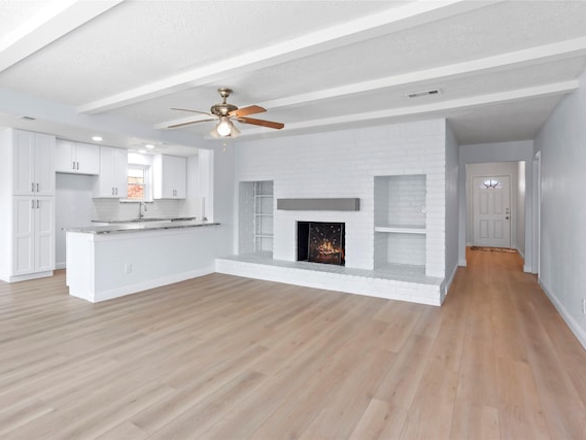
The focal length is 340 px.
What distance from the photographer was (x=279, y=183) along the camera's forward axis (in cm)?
609

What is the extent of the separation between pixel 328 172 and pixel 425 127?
162cm

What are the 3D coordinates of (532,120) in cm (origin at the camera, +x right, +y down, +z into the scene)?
(337, -140, 478)

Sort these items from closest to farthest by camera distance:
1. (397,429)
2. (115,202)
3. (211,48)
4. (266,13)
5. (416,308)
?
(397,429) < (266,13) < (211,48) < (416,308) < (115,202)

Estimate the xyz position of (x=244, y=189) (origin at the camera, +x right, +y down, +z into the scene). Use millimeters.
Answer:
(-956, -609, 6706)

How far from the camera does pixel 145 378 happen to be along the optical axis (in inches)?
94.1

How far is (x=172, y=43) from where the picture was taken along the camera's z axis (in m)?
2.65

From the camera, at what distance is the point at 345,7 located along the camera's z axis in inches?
85.1

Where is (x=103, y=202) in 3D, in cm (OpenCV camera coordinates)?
(-389, -36, 697)

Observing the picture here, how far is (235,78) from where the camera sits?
331cm

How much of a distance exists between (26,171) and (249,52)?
448 cm

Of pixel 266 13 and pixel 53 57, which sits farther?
pixel 53 57

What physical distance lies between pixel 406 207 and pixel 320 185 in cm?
147

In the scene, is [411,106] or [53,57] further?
[411,106]

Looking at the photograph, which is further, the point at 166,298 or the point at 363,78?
the point at 166,298

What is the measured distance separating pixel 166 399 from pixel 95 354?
1035 millimetres

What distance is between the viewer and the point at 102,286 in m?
4.37

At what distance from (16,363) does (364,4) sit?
11.8 ft

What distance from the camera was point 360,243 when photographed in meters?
5.31

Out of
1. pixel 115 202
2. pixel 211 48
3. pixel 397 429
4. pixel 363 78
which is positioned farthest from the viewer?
pixel 115 202

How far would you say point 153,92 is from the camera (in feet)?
11.6

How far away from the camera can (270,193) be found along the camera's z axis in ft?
22.8

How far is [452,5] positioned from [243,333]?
3002 millimetres
